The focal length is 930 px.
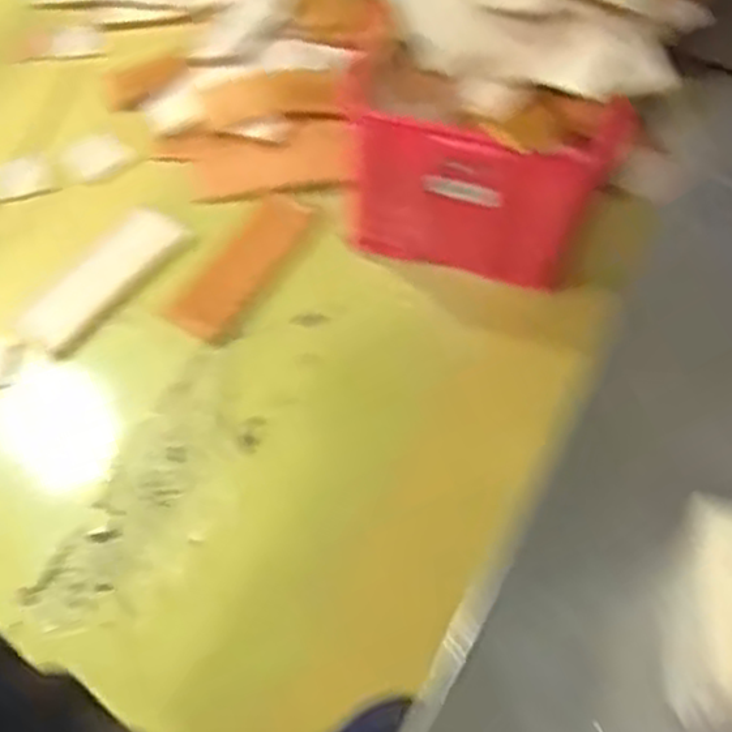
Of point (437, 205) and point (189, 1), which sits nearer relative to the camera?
point (437, 205)

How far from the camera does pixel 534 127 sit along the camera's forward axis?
151.6 cm

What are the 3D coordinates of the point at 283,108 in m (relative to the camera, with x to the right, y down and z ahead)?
(-0.175, -0.545, 1.918)

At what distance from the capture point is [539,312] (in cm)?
161.2

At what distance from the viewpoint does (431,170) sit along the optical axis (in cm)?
161.9

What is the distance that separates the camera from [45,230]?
1848mm

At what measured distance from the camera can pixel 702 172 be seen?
1.426 m

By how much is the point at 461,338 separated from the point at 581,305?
8.21 inches

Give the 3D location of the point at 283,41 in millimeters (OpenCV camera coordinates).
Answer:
(-180, -707, 1961)

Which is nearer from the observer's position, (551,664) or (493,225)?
(551,664)

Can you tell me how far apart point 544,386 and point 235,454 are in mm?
534

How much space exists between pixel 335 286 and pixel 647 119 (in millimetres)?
620

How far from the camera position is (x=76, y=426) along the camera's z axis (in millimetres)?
1624

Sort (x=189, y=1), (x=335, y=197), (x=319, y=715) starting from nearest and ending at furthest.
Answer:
(x=319, y=715)
(x=335, y=197)
(x=189, y=1)

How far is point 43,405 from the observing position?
163.3 cm

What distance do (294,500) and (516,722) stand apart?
1008 millimetres

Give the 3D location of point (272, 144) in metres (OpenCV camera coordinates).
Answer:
(-0.196, -0.461, 1.882)

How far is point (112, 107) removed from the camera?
2.013 metres

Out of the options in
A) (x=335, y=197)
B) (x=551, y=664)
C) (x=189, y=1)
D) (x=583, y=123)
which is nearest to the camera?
(x=551, y=664)

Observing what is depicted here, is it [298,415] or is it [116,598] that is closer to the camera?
[116,598]

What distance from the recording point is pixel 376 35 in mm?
1890

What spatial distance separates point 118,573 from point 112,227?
0.723 m

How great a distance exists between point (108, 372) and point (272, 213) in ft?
1.481
